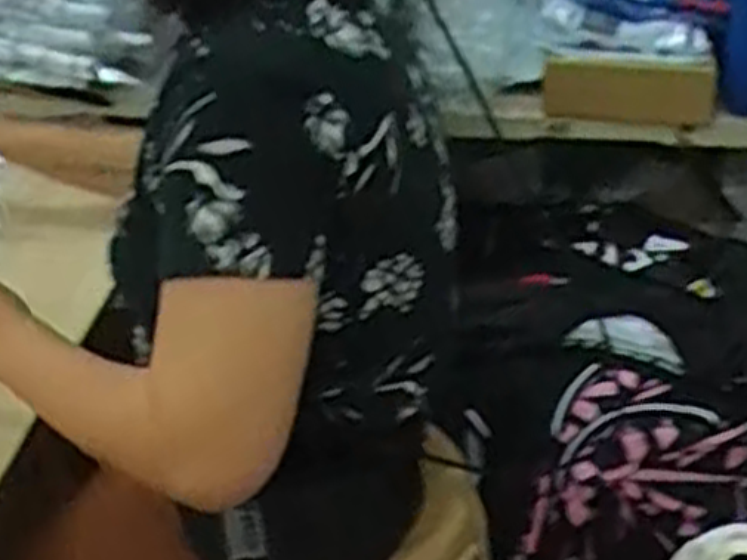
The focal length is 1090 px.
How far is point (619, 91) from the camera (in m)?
1.24
